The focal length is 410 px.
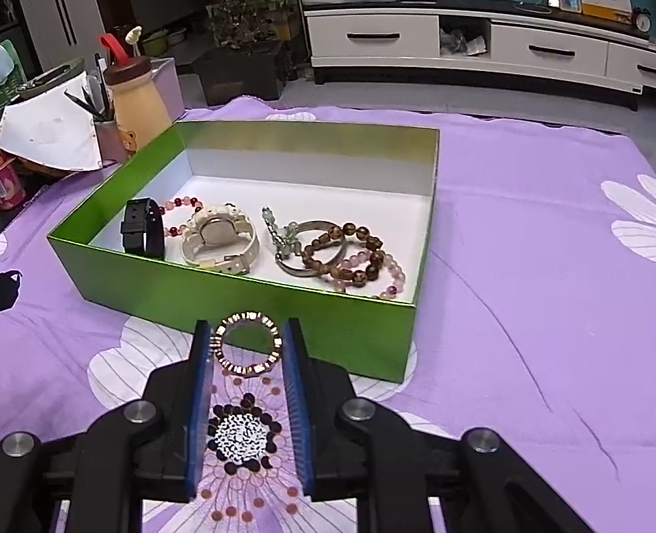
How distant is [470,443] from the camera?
0.071 meters

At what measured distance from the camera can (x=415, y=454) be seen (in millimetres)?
69

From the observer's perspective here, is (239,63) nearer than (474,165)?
No

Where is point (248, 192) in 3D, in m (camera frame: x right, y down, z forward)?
(-0.082, -0.077, 0.420)

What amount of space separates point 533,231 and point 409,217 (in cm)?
11.9

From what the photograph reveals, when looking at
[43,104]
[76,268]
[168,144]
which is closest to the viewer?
[76,268]

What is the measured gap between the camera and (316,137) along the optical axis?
1.240 feet

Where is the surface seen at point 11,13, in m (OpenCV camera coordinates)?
(-3.077, -2.536, 2.610)

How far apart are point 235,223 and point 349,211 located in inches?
4.26

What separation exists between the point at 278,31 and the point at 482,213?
6.113 ft

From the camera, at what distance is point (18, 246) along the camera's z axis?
0.383 metres

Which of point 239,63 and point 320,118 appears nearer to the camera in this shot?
point 320,118

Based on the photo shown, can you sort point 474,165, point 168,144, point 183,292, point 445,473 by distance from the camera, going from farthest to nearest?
point 474,165, point 168,144, point 183,292, point 445,473

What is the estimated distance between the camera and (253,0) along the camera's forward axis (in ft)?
5.521

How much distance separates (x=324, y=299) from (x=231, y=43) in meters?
2.023

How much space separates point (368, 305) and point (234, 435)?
11.4 centimetres

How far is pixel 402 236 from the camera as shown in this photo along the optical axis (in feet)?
1.154

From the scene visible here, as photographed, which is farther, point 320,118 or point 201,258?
point 320,118

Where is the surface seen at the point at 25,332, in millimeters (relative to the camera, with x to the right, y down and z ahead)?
(-261, 66, 289)

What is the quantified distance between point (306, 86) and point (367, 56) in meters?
0.344

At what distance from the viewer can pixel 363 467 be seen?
0.232 feet

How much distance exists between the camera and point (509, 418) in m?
0.227

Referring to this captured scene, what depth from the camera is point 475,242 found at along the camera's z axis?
34.4 cm
